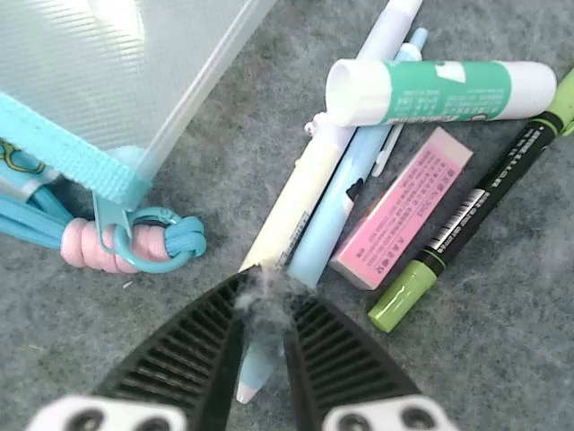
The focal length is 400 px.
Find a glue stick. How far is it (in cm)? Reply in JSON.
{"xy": [439, 90], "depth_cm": 12.8}
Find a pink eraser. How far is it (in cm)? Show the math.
Pixel: (401, 208)
Endpoints: (349, 279), (457, 141)
Apparent size = √((457 − 349)² + (279 − 141)²) = 175 px
True size ≈ 6.0 cm
Distance = focal length × true size ÷ apparent size = 400 × 6.0 ÷ 175 = 13.7 cm
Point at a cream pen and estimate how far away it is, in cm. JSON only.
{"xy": [291, 202], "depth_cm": 13.5}
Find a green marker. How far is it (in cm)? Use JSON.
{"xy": [471, 215], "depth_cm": 14.3}
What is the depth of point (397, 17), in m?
0.149
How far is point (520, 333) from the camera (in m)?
0.147
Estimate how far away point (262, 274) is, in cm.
11.8
